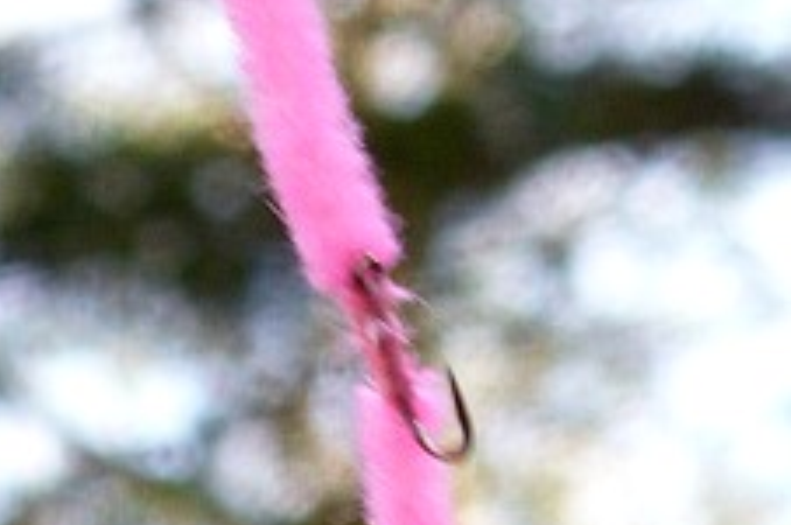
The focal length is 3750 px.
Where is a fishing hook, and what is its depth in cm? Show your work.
Pixel: (393, 362)
Endpoints: (355, 271), (456, 463)
Size in pixels = sqrt((456 - 355)^2 + (463 - 271)^2) = 217 px
Real size ≈ 1.2 cm
Depth = focal length * real size / size in pixels = 3750 * 1.2 / 217 = 20.7 cm
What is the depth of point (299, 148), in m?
0.20
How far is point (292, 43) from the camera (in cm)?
20.6
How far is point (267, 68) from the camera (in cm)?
20.6
